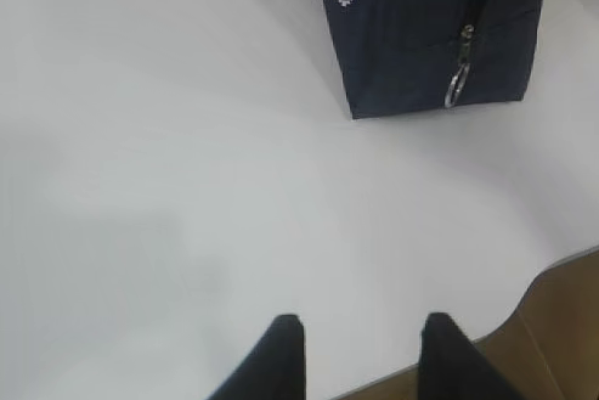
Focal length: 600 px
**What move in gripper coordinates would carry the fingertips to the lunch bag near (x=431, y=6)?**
4.1 centimeters to the right, 5.6 centimeters up, 24.5 centimeters forward

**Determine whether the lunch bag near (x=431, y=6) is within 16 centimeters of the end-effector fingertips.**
no

